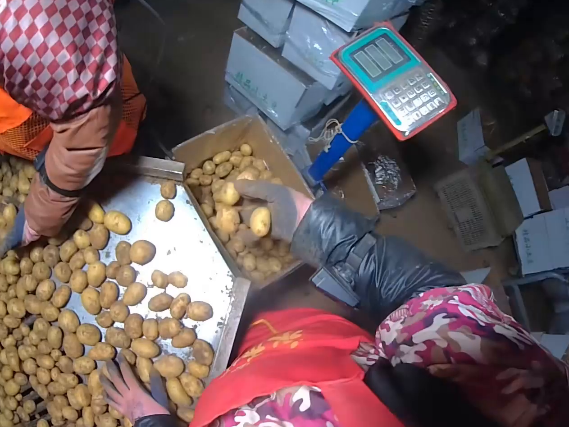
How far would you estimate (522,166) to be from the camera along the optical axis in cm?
134.7

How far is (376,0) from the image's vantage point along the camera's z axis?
538 millimetres

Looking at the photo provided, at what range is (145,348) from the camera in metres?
0.43

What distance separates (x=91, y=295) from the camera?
1.412 ft

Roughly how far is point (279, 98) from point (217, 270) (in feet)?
2.48

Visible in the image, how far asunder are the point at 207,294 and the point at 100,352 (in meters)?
0.26

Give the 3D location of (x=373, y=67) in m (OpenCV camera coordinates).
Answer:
(0.176, -0.300, 0.487)

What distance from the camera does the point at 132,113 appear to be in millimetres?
470

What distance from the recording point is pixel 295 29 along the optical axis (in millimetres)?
795

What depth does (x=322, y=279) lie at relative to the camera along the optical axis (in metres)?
0.35

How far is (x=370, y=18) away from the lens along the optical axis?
0.59m

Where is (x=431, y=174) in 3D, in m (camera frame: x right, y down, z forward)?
(0.856, -0.242, 1.460)

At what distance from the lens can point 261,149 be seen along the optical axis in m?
0.83

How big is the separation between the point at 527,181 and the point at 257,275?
73.61 inches

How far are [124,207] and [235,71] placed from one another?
2.687 feet

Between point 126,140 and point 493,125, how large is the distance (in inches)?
100.80

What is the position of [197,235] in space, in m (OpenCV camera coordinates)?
(-0.181, 0.043, 0.554)
